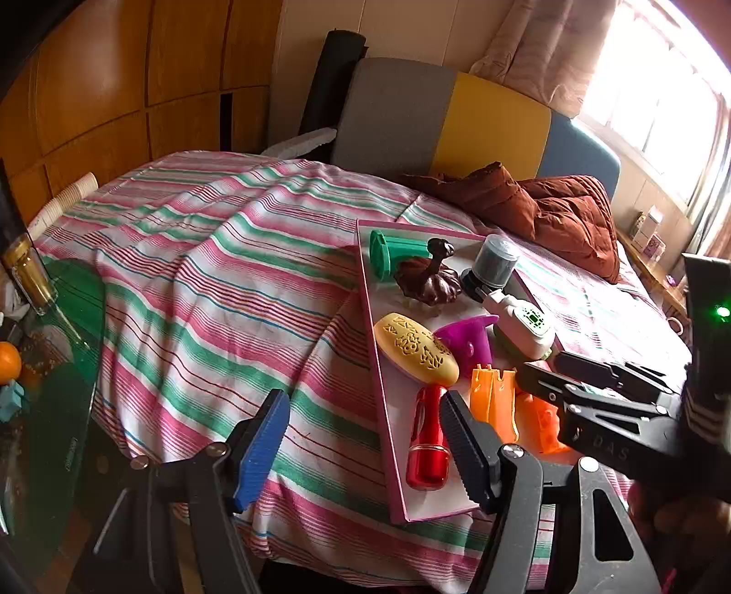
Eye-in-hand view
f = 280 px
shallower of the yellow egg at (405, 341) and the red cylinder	red cylinder
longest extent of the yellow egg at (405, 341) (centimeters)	7.4
